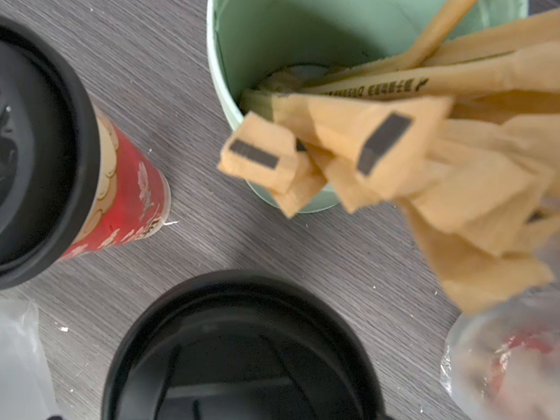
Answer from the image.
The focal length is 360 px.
Query: Which lies at a shorter distance from the camera: the black dome lid at x=239, y=405 or the red cup at x=120, y=196?
Result: The black dome lid.
Query: Which lies at a shorter distance from the camera: the spot at x=216, y=197 or the spot at x=155, y=418?
Result: The spot at x=155, y=418.
Query: Which lies at a shorter distance from the camera: the spot at x=272, y=189 or the spot at x=167, y=244?
Result: The spot at x=272, y=189.
Query: What's the z-distance of the spot at x=21, y=413 from the camera? A rough figure will do.
Result: 25 centimeters.
Query: Please verify whether the lens is less than 43 centimeters from the spot at x=171, y=22. (yes/no)
Result: Yes.
Query: Tell me the distance between the camera and the spot at x=85, y=394. A rough figure will do.
Result: 26 centimeters.
Query: How far is it from the spot at x=167, y=244 over to the black dome lid at x=239, y=405? A rough figure will do.
Result: 20 centimeters.
